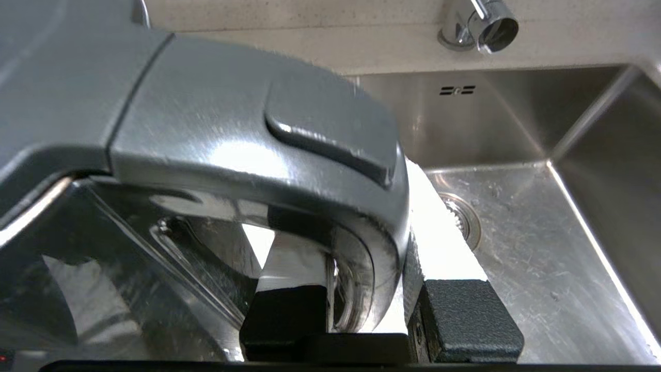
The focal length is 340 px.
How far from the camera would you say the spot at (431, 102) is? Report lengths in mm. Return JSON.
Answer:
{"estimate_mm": 470}
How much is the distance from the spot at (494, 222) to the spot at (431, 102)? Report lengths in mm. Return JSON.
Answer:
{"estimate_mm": 230}
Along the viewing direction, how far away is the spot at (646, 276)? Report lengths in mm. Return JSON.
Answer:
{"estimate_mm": 460}
